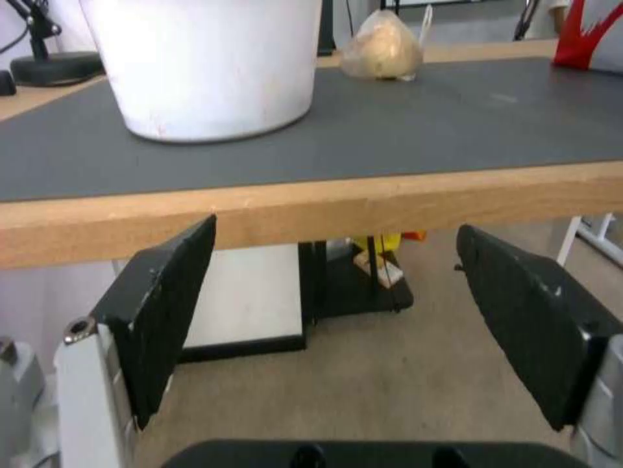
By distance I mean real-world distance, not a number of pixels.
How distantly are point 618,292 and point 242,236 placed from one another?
1.774 m

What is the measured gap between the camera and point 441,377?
43.81 inches

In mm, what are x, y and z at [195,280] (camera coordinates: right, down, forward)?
(-41, 12, 112)

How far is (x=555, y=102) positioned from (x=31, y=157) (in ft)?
1.701

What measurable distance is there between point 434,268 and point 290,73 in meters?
1.417

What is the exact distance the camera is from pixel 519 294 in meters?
0.094

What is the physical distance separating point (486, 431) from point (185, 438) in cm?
94.0

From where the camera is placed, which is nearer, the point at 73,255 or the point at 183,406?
the point at 73,255

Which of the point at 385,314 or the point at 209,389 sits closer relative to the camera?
the point at 209,389

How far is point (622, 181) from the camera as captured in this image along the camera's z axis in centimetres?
21.5

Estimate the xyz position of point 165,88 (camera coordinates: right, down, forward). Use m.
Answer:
(-0.114, -0.086, 0.245)

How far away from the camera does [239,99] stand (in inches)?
10.20

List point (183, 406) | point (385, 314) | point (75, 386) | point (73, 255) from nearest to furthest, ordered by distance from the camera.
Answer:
point (75, 386) < point (73, 255) < point (183, 406) < point (385, 314)

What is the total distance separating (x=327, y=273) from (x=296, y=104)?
3.623ft

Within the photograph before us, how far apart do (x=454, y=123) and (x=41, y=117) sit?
1.506 ft

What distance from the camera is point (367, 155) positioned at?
249mm

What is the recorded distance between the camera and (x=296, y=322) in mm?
1161

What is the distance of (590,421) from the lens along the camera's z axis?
2.97 inches

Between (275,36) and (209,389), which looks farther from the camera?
(209,389)

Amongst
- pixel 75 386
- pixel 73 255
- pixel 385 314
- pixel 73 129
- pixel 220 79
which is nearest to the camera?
pixel 75 386

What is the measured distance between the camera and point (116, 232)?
20.1cm

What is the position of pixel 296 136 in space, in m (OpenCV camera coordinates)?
(-0.013, -0.068, 0.288)

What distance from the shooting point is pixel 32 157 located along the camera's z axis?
26.8 centimetres
